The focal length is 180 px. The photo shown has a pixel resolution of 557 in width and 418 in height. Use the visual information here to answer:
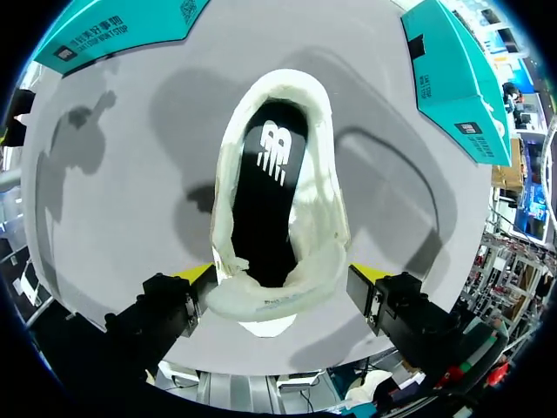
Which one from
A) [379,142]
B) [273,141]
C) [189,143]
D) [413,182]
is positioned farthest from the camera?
[413,182]

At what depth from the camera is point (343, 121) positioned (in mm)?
220

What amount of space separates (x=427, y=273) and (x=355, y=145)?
35.8 centimetres

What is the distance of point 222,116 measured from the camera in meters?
0.193

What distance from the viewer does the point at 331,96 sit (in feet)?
0.694

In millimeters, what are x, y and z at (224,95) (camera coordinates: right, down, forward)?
(-70, -126, 188)

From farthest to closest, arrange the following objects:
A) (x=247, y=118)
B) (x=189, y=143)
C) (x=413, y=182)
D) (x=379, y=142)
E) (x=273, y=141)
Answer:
(x=413, y=182) > (x=379, y=142) > (x=189, y=143) > (x=273, y=141) > (x=247, y=118)

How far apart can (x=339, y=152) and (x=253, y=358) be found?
39.4 centimetres

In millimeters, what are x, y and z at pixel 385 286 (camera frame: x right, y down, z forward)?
(46, 38, 67)

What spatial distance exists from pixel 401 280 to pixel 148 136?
0.909 feet

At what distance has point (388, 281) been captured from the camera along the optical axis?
70mm

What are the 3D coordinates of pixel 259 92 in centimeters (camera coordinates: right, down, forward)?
(-1.5, -7.0, 10.4)

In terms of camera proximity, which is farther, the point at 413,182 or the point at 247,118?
the point at 413,182

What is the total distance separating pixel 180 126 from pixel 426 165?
39.4 cm

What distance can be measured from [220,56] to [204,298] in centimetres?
26.1

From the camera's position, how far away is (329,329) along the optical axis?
27.6 cm

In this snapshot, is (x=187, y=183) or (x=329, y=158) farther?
(x=187, y=183)

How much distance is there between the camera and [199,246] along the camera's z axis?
0.694 feet

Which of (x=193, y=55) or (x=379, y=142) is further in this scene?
(x=379, y=142)

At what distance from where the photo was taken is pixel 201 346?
23.6 centimetres

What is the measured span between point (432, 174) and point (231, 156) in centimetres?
35.3

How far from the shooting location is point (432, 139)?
25.6 centimetres

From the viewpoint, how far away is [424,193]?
26.8cm
